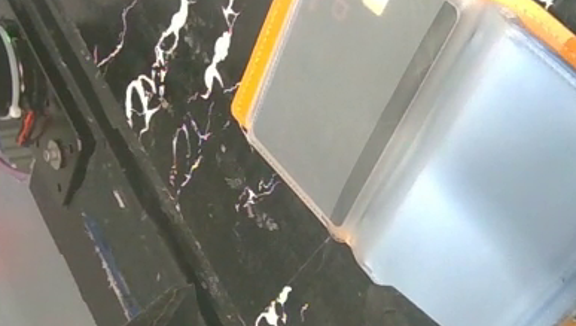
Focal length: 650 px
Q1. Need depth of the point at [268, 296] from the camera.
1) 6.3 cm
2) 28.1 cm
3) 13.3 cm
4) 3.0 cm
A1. 2

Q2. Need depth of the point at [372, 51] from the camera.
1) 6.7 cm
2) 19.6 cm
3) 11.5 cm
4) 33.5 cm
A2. 2

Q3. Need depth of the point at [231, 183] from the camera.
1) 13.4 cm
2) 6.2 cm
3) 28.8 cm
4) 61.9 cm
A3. 3

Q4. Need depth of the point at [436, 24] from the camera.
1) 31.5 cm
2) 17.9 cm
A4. 2

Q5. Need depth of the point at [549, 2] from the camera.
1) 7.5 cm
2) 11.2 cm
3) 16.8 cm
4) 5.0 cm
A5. 3

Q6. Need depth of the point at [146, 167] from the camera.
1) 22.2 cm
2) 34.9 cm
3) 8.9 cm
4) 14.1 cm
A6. 2

